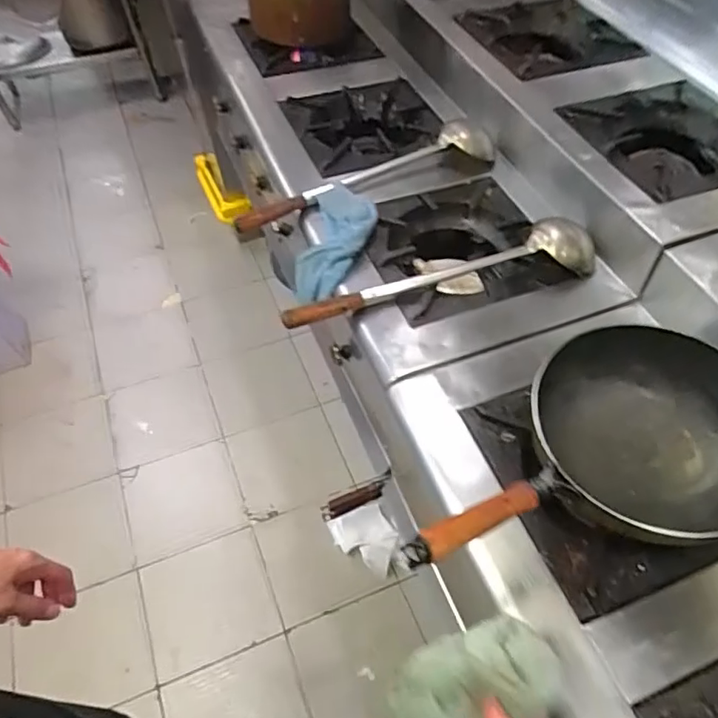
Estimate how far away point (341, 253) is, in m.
0.903
